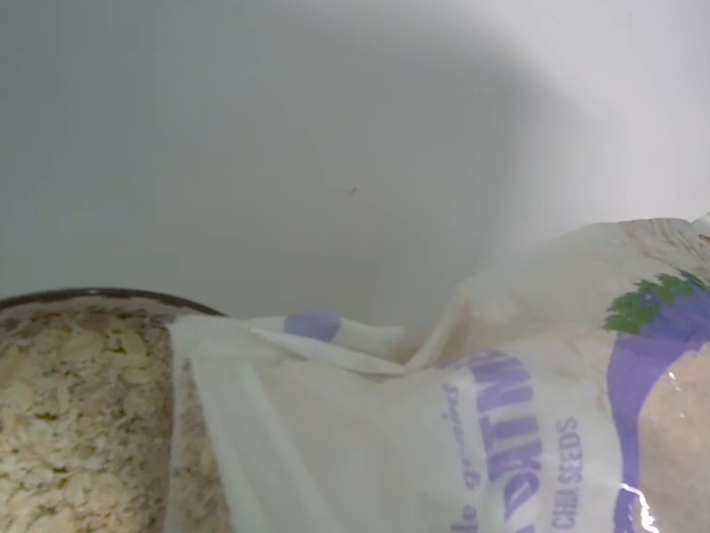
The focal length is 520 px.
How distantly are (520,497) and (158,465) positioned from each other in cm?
10.5

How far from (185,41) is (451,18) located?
113mm

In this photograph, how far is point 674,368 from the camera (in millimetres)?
113

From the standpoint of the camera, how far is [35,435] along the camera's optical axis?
138 mm

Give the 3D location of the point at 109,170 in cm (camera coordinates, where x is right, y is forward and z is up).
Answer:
(-6.9, 17.1, 2.6)

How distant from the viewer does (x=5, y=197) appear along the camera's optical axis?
16.0cm

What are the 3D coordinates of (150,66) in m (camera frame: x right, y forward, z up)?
(-0.058, 0.170, 0.055)

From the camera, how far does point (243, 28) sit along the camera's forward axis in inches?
7.13

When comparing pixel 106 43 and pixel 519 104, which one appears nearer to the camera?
pixel 106 43

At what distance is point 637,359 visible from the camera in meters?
0.113

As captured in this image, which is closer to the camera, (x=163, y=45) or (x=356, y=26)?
(x=163, y=45)

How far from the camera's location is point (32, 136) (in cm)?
15.9

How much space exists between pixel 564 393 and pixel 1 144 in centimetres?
15.4

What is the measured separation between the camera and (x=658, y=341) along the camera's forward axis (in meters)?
0.117

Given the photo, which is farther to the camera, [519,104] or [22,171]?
[519,104]

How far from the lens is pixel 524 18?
250 mm

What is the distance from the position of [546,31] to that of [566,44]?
2.0 cm
